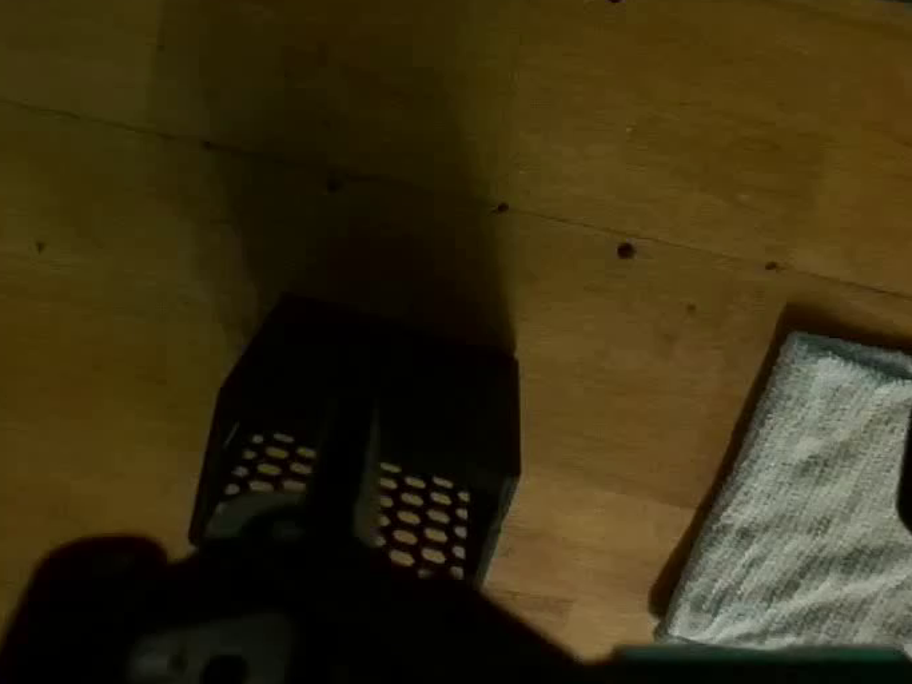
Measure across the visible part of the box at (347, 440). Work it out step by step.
Real span ≈ 13.6 cm
Endpoints: (214, 413), (519, 475)
Apparent span = sqrt((519 - 214)^2 + (475 - 413)^2) = 311 px
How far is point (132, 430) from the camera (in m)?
0.582
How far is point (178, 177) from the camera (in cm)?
52.3
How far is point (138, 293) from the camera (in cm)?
55.0
